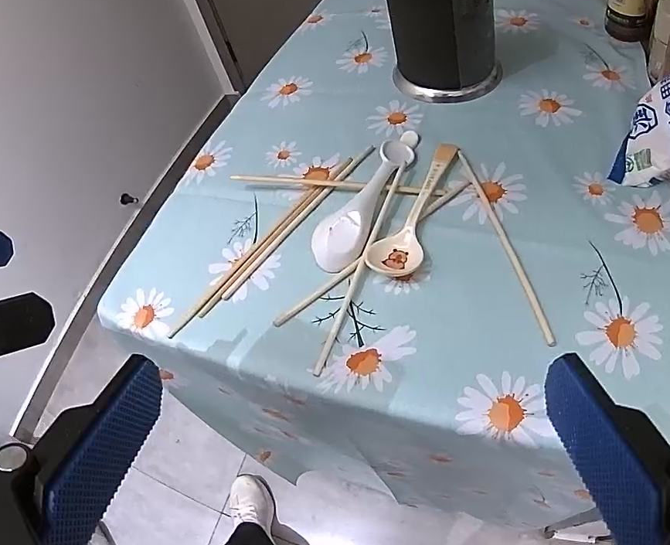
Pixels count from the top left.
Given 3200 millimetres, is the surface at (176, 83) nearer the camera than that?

yep

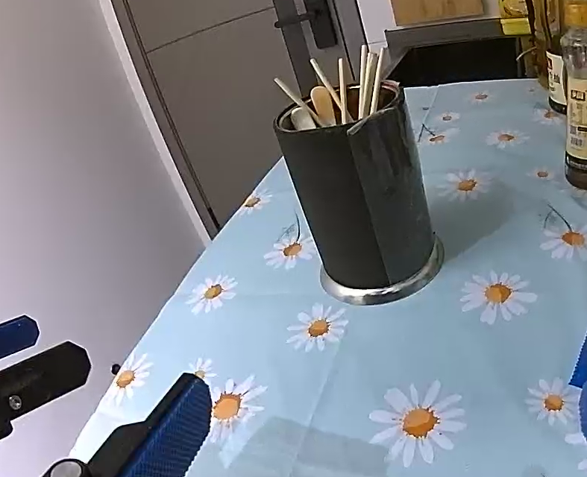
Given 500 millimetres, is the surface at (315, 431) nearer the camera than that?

yep

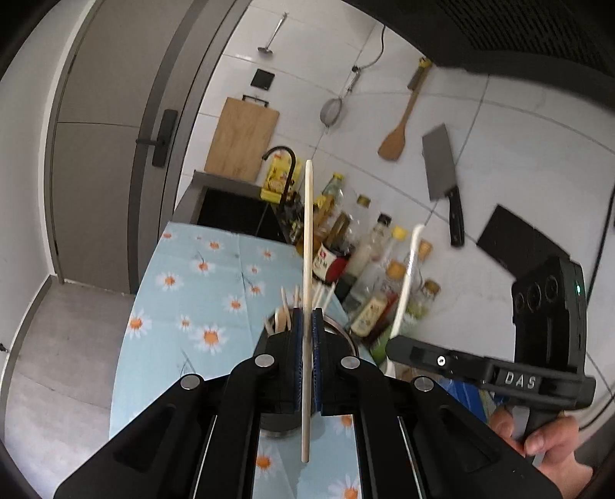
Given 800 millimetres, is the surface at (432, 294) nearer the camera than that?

yep

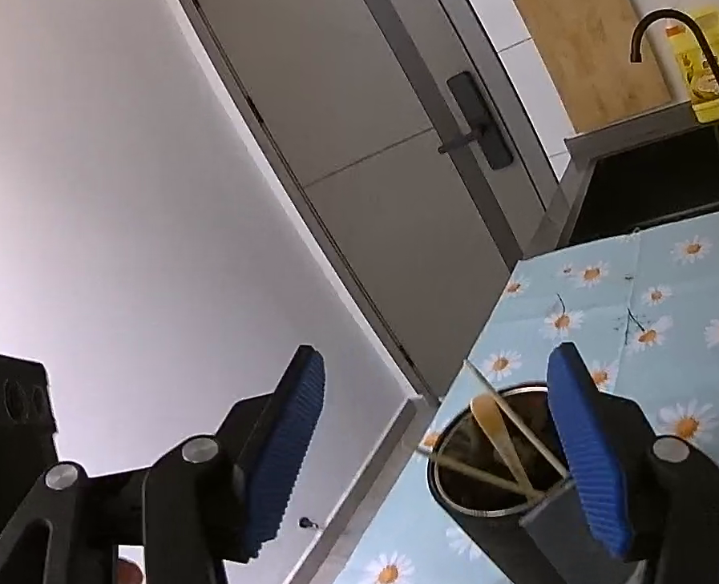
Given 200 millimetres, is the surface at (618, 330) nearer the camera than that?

nope

